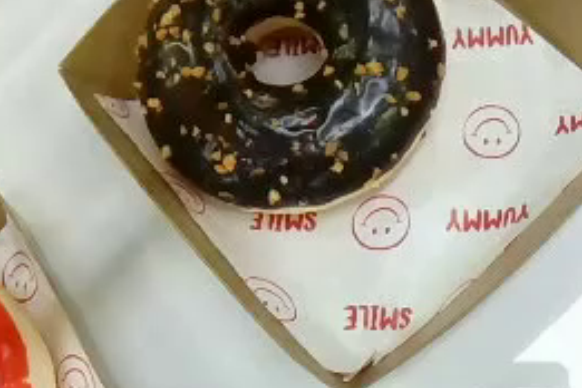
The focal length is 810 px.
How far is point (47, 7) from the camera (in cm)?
28.9
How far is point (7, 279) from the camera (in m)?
0.270
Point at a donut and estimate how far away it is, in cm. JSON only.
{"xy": [253, 141], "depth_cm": 22.9}
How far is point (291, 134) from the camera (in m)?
0.226
